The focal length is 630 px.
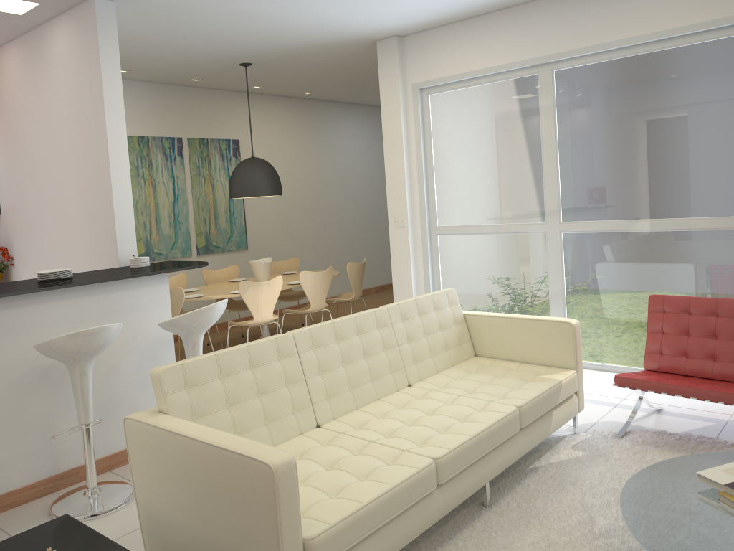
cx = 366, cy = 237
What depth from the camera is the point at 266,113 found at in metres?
9.08

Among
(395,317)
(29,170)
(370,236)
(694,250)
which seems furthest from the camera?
(370,236)

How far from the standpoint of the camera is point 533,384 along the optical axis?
3.71 meters

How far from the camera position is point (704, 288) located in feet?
15.9

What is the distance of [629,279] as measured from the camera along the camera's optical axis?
520 cm

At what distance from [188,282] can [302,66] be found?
3.04m

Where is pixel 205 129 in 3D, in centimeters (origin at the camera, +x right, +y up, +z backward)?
(-211, 141, -828)

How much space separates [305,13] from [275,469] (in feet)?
14.0

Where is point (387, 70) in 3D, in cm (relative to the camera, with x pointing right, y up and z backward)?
(21, 169, -640)

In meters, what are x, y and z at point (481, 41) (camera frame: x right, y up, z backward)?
(1.04, 1.80, -5.80)

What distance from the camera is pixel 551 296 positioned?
563 cm

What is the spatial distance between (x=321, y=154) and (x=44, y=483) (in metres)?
6.91

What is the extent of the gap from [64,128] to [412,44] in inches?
129

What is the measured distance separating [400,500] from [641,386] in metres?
1.96

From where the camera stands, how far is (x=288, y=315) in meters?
9.24

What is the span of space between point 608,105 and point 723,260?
1.49 meters

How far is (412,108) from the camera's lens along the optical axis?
20.8 ft

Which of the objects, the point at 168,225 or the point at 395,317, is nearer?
the point at 395,317

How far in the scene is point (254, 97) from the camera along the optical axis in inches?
351

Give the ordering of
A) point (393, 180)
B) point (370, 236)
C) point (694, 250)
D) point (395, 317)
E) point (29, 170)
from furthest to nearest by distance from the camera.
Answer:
1. point (370, 236)
2. point (393, 180)
3. point (29, 170)
4. point (694, 250)
5. point (395, 317)

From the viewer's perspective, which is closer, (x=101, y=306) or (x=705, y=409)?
(x=101, y=306)

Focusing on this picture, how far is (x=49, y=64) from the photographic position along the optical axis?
515 cm
